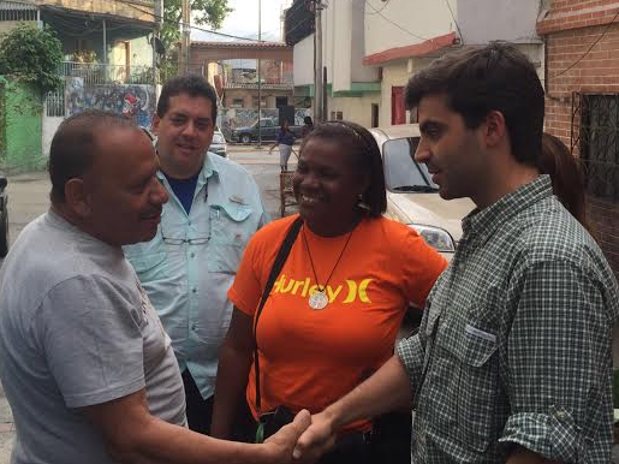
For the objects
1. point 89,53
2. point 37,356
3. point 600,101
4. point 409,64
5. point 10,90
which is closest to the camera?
point 37,356

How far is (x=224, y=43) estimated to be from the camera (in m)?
46.5

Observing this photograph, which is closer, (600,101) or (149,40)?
(600,101)

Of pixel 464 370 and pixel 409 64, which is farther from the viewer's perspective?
pixel 409 64

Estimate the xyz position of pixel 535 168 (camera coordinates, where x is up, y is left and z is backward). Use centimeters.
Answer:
(13, -47, -182)

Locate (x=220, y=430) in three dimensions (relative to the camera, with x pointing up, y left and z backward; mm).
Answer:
(-638, 285, -2806)

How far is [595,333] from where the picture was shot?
1.56 meters

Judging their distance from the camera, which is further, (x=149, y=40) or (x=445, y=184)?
(x=149, y=40)

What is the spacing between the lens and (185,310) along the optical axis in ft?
10.4

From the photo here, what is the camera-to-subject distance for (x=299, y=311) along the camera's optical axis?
2.59 m

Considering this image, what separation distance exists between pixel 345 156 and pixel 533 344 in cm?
126

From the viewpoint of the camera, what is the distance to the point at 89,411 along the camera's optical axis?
1.86m

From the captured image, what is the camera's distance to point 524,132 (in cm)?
176

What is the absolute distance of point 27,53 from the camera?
24.4m

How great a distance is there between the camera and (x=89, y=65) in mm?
27937

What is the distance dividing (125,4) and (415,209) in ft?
88.3

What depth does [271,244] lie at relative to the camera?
2.80 metres

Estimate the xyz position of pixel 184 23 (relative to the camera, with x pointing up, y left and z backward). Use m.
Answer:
(8.85, 5.30, -37.06)

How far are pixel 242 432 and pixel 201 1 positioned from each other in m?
46.2

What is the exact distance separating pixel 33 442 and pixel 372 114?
1844cm

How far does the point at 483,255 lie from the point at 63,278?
876mm

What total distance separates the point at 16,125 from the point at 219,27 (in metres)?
25.6

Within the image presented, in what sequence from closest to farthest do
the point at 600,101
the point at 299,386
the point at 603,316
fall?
1. the point at 603,316
2. the point at 299,386
3. the point at 600,101
